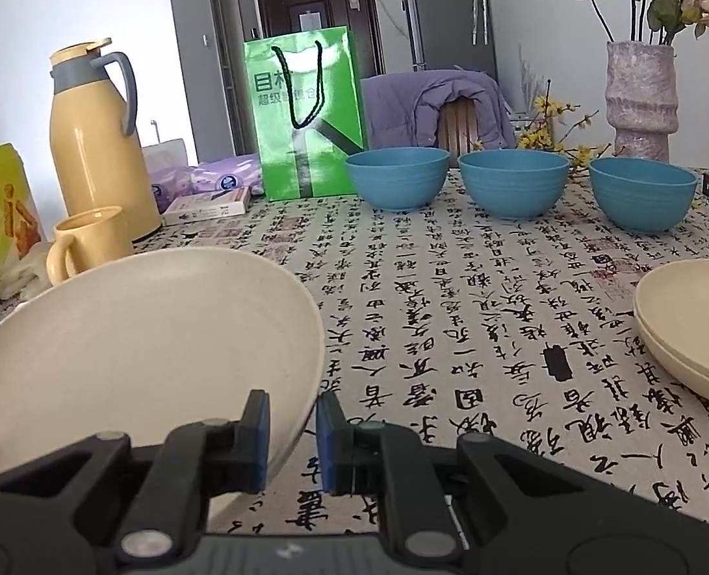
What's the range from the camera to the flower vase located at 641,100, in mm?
around 648 mm

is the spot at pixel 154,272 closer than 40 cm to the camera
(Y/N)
Y

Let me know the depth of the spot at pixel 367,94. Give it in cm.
around 136.0 cm

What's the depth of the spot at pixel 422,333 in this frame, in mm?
around 372 mm

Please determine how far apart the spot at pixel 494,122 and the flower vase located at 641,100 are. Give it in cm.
around 66.5 cm

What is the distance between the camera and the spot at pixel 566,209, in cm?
around 62.4 cm

